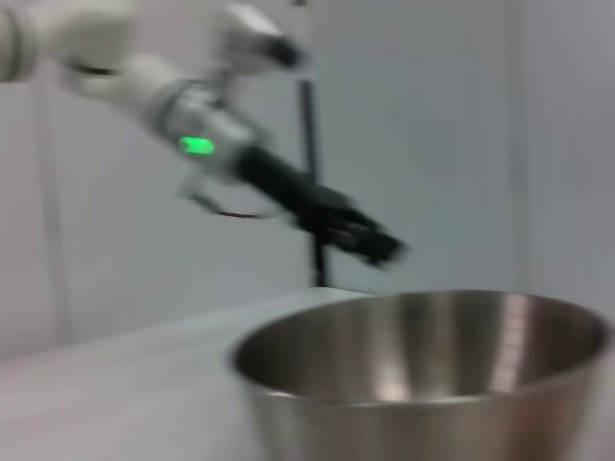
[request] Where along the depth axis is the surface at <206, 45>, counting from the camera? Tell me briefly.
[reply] Looking through the camera, the surface at <206, 45> is about 887 millimeters away.
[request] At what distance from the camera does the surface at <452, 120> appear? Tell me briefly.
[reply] From the viewpoint of this photo, the surface at <452, 120> is 720 millimeters away.
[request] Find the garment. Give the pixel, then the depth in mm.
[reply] The camera can't see the garment from here.
